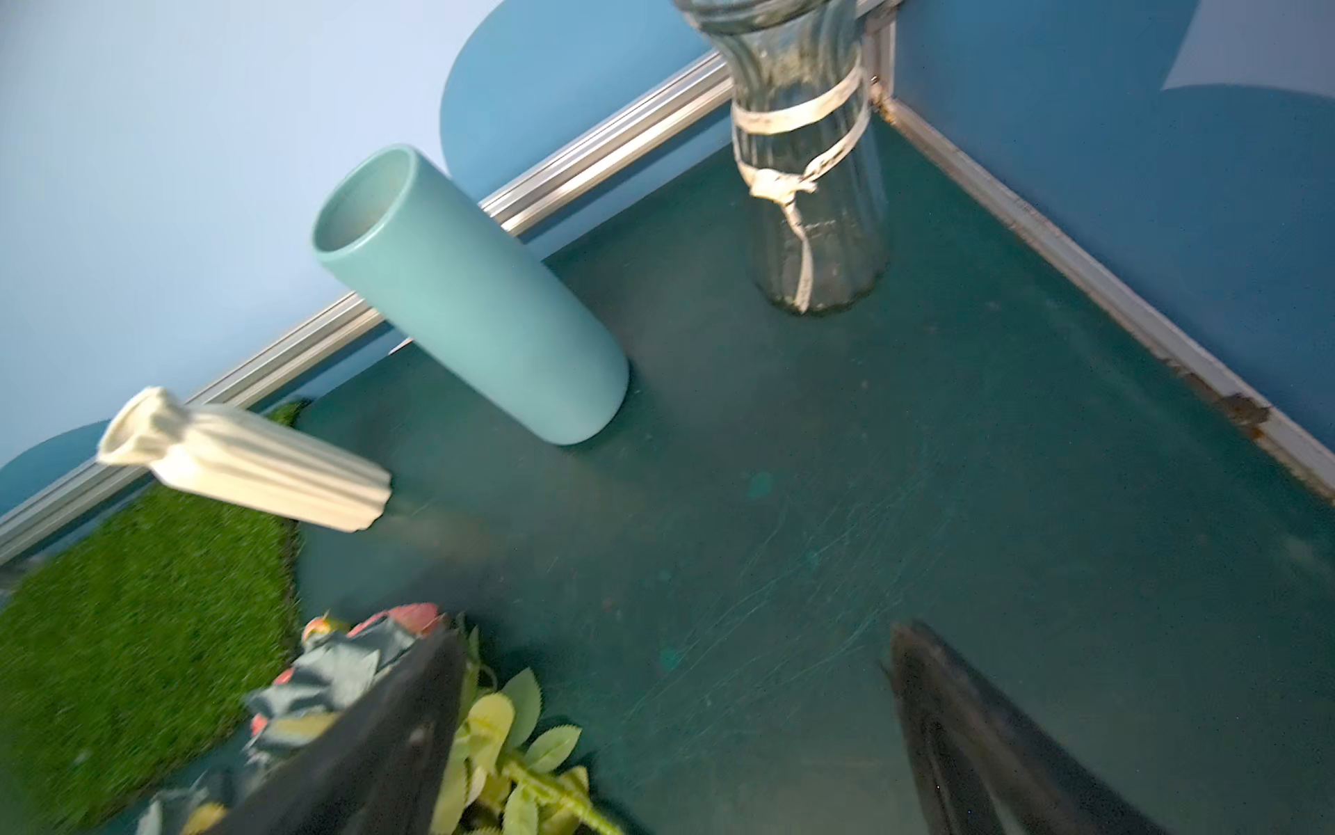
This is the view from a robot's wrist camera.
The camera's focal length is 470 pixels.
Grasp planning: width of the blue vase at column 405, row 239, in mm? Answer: About 84 mm
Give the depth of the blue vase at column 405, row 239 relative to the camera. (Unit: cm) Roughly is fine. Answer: About 23 cm
